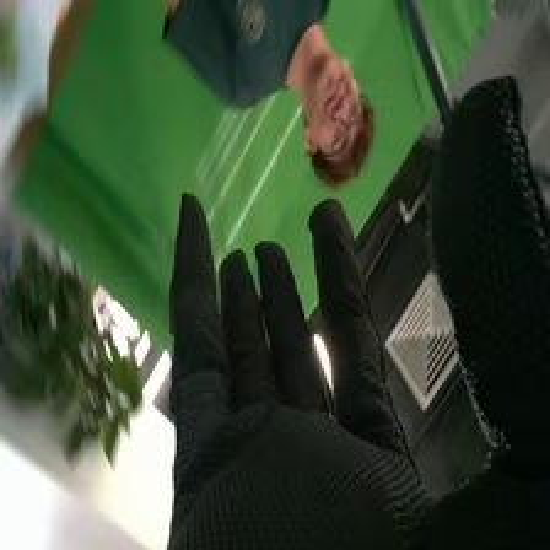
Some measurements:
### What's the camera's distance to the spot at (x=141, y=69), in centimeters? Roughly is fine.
Roughly 118 centimeters from the viewpoint.

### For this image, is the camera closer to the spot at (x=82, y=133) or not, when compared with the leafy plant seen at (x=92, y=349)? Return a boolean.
true

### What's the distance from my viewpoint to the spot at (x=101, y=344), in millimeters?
Its depth is about 2767 millimeters.

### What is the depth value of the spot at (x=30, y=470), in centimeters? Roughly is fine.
The spot at (x=30, y=470) sits about 232 centimeters away.

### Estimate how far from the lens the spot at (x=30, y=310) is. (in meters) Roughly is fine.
2.37 meters.

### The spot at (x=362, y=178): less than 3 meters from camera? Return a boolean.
true

